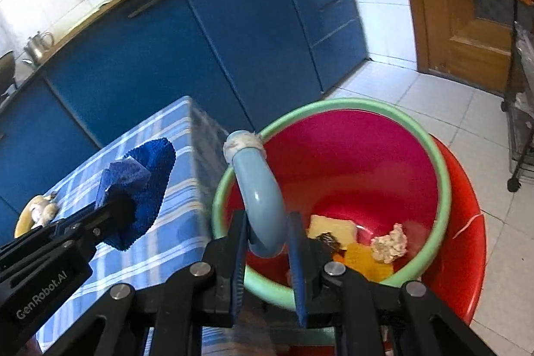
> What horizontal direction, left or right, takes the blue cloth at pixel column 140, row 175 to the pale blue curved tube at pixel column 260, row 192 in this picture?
right
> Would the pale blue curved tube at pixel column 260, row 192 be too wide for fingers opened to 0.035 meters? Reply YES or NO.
NO
